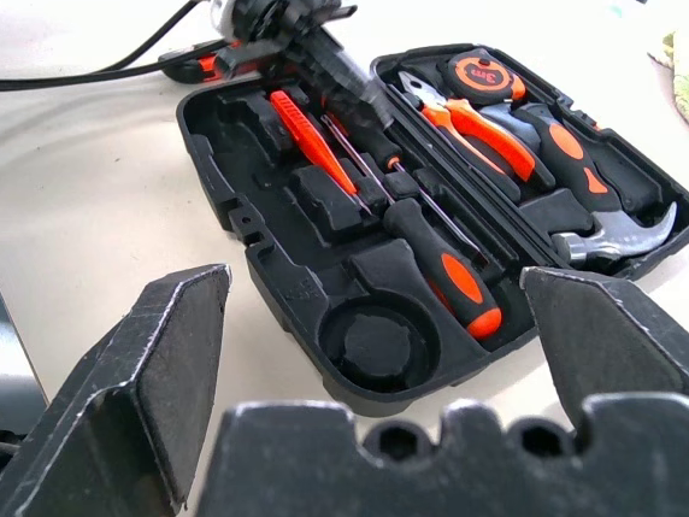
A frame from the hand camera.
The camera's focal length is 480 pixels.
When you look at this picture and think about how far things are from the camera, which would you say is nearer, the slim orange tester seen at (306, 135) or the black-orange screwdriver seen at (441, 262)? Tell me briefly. The black-orange screwdriver, it seems.
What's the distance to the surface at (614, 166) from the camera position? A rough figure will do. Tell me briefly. About 33cm from the camera.
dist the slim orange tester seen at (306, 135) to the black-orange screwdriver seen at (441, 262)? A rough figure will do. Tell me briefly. About 12cm apart.
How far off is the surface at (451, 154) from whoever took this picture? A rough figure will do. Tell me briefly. Around 31cm.
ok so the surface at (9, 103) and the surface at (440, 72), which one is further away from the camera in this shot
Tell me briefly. That would be the surface at (440, 72).
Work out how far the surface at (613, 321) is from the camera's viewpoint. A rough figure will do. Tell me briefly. I'd estimate 7cm.
